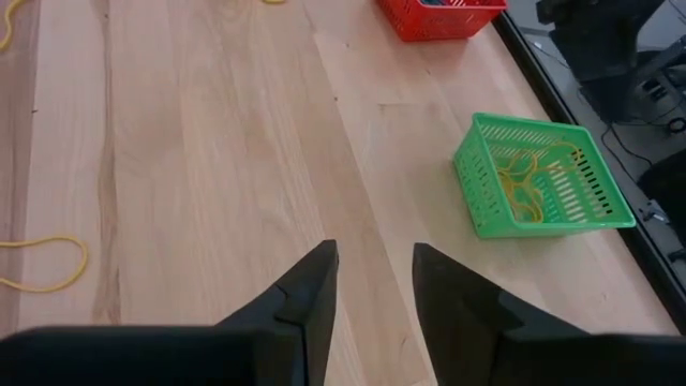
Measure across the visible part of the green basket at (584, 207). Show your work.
Physical span ~ 15.3 cm
Opposite edges: (459, 176), (609, 171)
Apparent span = sqrt((609 - 459)**2 + (176 - 171)**2) = 150 px
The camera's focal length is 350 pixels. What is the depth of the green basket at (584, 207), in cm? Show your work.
Depth = focal length * physical span / apparent span = 350 * 15.3 / 150 = 35.7 cm
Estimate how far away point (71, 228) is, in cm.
21.7
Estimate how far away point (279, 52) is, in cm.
34.8
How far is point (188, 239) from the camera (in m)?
0.24
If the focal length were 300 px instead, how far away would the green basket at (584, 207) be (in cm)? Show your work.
Depth = focal length * physical span / apparent span = 300 * 15.3 / 150 = 30.6 cm
